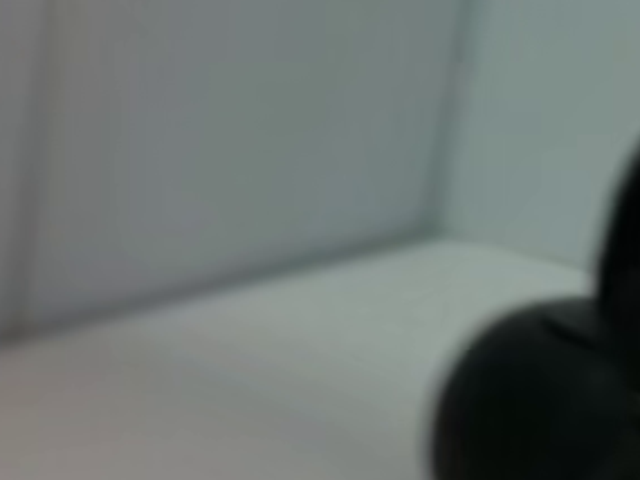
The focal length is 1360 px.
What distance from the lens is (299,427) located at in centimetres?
55.5

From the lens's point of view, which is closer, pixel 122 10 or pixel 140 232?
pixel 122 10

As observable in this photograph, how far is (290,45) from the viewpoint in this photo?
0.789 m

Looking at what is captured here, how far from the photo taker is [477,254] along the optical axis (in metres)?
0.901

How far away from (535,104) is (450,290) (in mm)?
189

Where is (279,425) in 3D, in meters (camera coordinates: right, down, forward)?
(-0.016, 0.074, 0.554)

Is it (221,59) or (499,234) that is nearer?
(221,59)

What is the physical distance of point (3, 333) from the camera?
629 mm

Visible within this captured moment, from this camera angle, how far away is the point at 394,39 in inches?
35.09

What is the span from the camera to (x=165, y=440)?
0.525 m

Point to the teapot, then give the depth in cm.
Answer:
[625, 447], 39.0 cm

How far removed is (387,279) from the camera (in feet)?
2.622

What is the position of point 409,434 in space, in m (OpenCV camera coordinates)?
(0.037, 0.079, 0.560)

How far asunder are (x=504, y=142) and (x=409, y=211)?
87 mm

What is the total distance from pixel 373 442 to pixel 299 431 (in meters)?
0.030

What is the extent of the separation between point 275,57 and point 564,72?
229 millimetres

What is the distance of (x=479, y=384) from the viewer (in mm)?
431

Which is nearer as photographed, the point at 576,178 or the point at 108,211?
the point at 108,211
